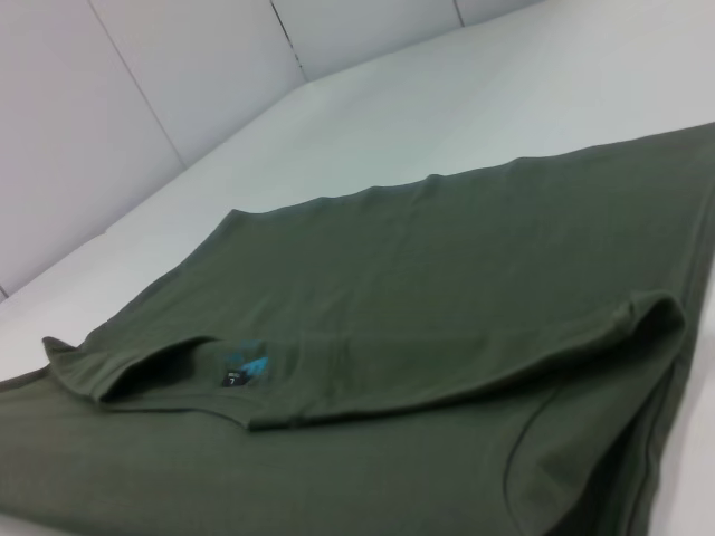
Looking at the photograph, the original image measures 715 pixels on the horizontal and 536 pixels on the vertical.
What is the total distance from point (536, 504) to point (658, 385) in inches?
3.25

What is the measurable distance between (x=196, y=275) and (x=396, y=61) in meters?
0.69

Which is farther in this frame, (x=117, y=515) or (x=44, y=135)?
(x=44, y=135)

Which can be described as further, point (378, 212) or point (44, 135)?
point (44, 135)

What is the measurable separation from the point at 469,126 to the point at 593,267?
36.2 centimetres

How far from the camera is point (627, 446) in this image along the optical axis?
0.28m

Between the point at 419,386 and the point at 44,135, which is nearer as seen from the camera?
the point at 419,386

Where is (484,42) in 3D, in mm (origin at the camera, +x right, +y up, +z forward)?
(185, 348, 1042)

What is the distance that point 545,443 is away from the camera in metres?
0.29

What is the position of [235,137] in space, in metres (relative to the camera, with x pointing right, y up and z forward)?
(-0.236, 0.243, 1.244)

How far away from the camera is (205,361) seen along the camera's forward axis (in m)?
0.49

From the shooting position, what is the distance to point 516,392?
12.84 inches

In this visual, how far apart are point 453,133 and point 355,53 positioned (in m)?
0.68

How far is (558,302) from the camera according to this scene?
14.82 inches

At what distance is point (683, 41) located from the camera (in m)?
0.66

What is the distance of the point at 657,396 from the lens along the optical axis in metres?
0.29

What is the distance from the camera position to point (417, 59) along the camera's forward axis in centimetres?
114.4

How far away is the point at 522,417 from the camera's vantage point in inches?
12.13

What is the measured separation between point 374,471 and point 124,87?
968mm

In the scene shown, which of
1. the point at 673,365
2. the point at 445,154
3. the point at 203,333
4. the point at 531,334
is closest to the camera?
the point at 673,365

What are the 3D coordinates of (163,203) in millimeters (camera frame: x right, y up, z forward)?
(-304, 101, 1033)

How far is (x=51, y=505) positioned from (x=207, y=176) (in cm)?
71.7

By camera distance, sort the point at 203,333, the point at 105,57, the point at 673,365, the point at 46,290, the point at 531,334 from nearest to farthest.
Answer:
the point at 673,365 < the point at 531,334 < the point at 203,333 < the point at 46,290 < the point at 105,57
